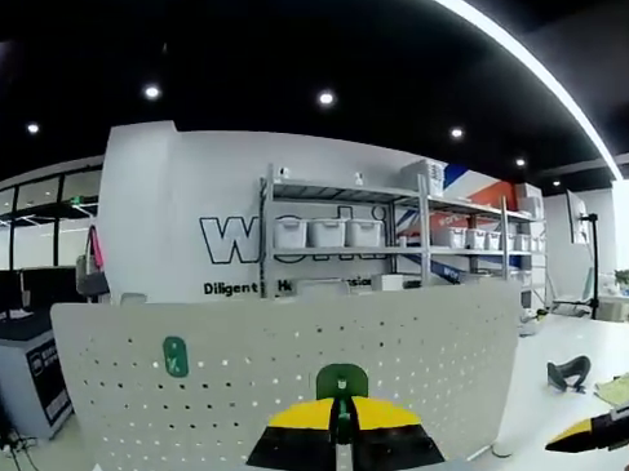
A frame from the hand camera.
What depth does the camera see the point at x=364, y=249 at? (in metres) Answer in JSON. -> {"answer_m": 2.32}
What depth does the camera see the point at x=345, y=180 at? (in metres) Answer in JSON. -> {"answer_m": 3.03}
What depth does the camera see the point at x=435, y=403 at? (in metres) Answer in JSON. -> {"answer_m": 0.32}
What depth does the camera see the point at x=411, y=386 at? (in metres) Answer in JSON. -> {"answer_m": 0.31}
